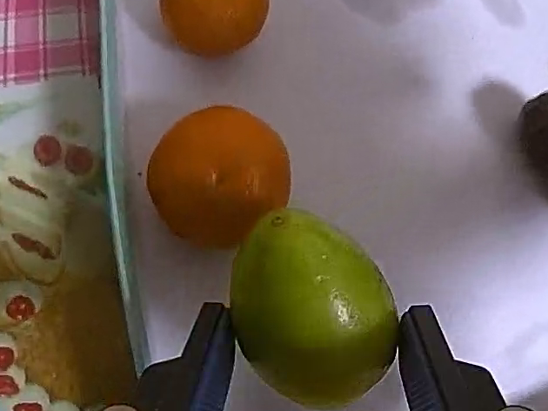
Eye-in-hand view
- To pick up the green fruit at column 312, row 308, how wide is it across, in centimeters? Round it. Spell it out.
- Four centimetres.
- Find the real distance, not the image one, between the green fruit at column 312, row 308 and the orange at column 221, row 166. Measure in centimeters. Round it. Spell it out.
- Five centimetres.
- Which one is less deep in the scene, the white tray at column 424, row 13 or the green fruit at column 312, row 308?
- The green fruit.
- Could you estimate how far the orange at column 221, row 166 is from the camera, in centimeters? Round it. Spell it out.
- Thirteen centimetres.
